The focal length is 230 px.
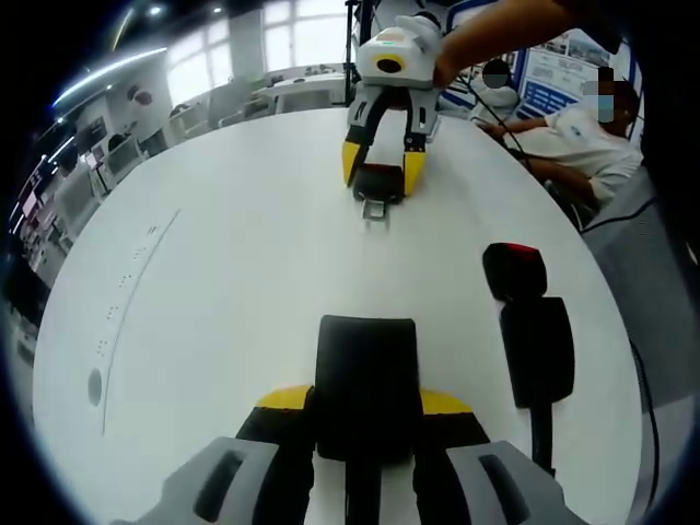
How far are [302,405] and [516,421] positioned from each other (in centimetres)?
13.7

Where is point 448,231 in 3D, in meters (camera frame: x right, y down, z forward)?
(0.084, -0.048, 0.206)

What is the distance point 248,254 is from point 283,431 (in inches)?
6.33

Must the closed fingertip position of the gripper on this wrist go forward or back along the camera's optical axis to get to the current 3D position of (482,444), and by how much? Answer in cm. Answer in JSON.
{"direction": "back", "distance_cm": 6.0}

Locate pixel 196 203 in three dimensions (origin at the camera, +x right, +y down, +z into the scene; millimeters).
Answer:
(-225, -107, 245)

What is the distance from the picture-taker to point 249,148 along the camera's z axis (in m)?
0.344

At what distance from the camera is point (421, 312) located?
157mm

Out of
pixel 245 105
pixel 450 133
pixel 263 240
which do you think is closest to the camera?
pixel 263 240

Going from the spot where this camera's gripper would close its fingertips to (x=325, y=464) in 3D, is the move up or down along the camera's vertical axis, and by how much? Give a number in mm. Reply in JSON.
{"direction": "down", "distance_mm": 43}

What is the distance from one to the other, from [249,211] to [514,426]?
12.05 inches

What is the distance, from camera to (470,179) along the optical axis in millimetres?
269

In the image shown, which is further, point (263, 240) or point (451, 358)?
point (263, 240)

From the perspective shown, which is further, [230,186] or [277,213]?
[230,186]

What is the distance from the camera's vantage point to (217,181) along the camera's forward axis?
277 millimetres

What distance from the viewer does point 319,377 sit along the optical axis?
0.100 meters

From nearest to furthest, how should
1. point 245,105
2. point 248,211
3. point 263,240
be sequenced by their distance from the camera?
1. point 263,240
2. point 248,211
3. point 245,105

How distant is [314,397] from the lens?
95 mm

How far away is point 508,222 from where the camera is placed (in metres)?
0.220

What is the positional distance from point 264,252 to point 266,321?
0.068m

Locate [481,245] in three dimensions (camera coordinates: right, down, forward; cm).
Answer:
(11.5, -3.4, 19.6)

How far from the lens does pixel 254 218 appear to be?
0.713 feet

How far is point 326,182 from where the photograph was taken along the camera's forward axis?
254 mm

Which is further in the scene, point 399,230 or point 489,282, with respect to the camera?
point 399,230

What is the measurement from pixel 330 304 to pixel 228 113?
2.686 metres

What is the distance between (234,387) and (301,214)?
6.55 inches

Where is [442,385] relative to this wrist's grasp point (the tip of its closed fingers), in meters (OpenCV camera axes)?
(0.047, 0.006, 0.012)

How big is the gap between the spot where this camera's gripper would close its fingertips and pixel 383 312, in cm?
5.8
